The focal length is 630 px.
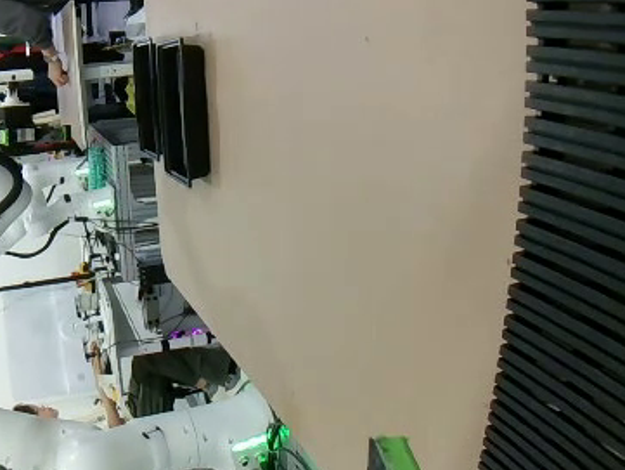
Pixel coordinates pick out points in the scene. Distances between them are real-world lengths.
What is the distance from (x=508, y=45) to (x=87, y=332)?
2684 millimetres

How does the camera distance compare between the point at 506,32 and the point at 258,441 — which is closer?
the point at 506,32

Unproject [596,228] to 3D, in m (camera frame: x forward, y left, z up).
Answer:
(0.247, -0.120, 0.005)

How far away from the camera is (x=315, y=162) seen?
1.720 ft

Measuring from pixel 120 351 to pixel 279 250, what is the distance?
2.225m

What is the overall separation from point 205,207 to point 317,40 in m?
0.401

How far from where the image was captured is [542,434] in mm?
283

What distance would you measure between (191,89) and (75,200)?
2.031 metres

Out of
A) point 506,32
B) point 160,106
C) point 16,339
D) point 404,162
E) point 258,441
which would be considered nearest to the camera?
point 506,32

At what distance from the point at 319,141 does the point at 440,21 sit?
7.20 inches

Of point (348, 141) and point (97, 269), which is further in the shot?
point (97, 269)

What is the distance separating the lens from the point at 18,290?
2.709 metres

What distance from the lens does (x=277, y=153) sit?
23.28 inches

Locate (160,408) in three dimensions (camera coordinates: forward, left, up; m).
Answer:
(3.163, 0.797, -0.914)

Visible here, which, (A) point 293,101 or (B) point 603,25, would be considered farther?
(A) point 293,101

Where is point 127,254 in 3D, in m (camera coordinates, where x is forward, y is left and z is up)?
(2.680, 0.812, -0.078)

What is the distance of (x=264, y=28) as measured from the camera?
0.582 meters

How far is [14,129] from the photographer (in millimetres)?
1009

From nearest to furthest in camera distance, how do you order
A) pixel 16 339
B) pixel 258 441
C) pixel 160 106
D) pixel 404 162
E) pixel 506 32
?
pixel 506 32
pixel 404 162
pixel 160 106
pixel 258 441
pixel 16 339

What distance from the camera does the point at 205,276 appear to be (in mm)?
885

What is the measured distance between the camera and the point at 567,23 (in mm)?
243

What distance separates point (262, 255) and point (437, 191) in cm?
31.5

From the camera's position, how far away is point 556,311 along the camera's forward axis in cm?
27.0
